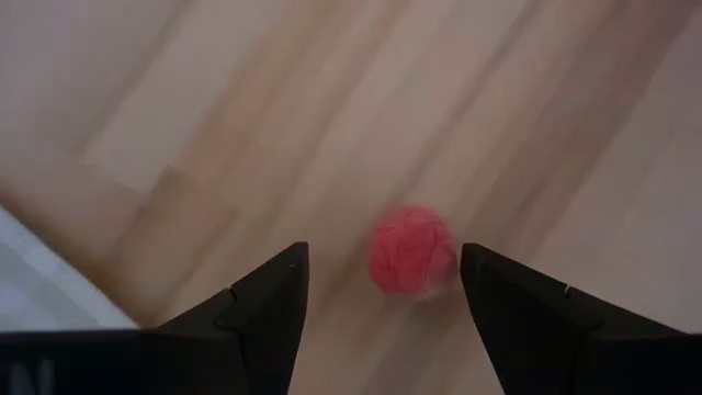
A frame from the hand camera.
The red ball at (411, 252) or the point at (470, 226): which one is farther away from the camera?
The point at (470, 226) is farther.
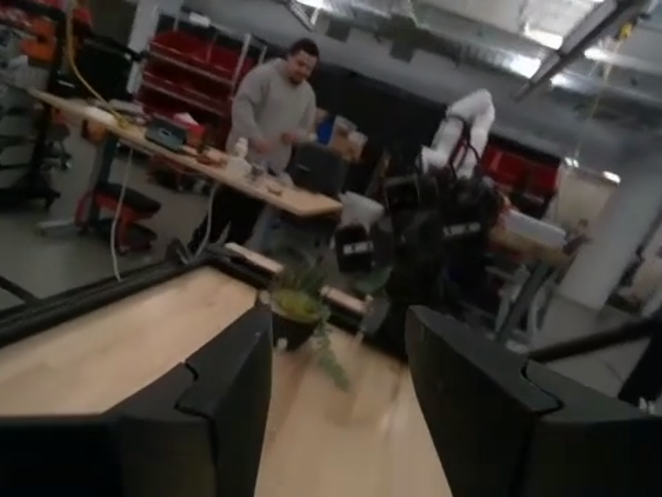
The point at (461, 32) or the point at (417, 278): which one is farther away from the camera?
The point at (461, 32) is farther.
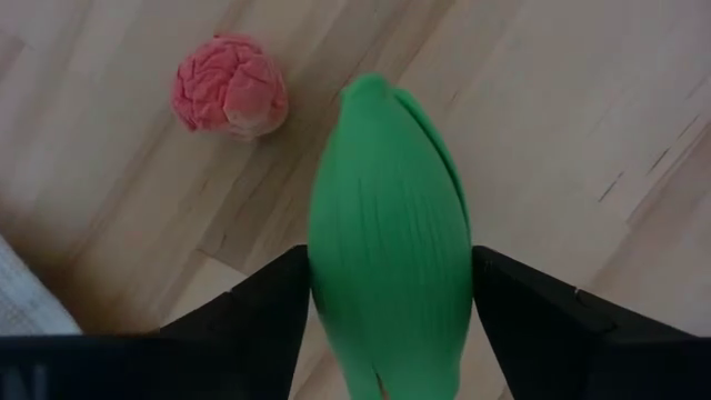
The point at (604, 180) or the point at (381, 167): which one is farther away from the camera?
The point at (604, 180) is farther.
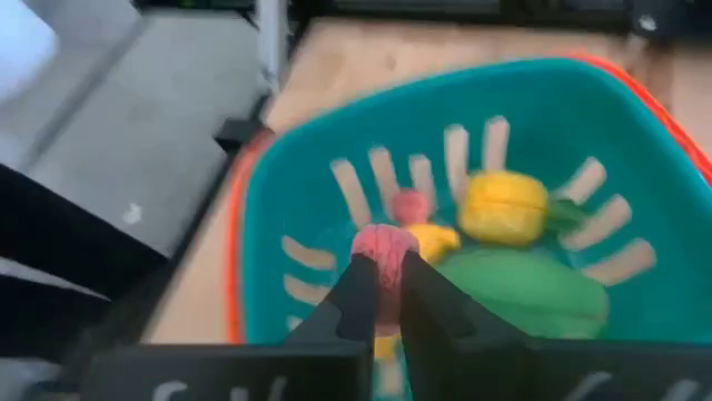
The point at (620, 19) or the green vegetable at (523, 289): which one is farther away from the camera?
The point at (620, 19) is farther.
